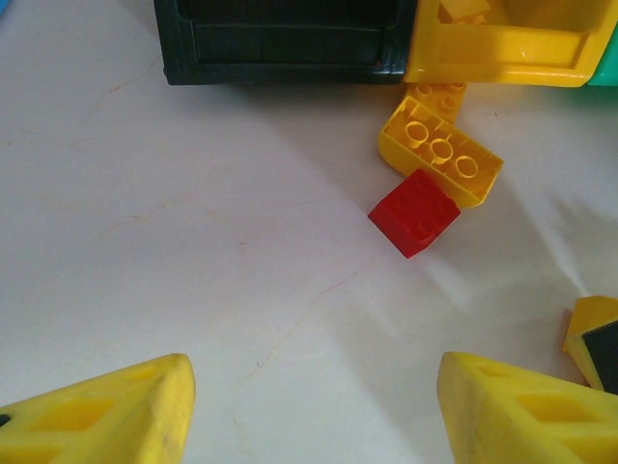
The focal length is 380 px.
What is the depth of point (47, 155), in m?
0.18
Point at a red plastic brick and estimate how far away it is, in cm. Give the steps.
Position in the image: (417, 214)
Endpoints: (388, 239), (439, 189)
Apparent span = sqrt((439 - 388)^2 + (239 - 189)^2) = 71 px
True span: about 3.6 cm
Distance = focal length * true span / apparent span = 380 * 3.6 / 71 = 19.3 cm
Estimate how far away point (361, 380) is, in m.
0.17
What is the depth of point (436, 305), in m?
0.19
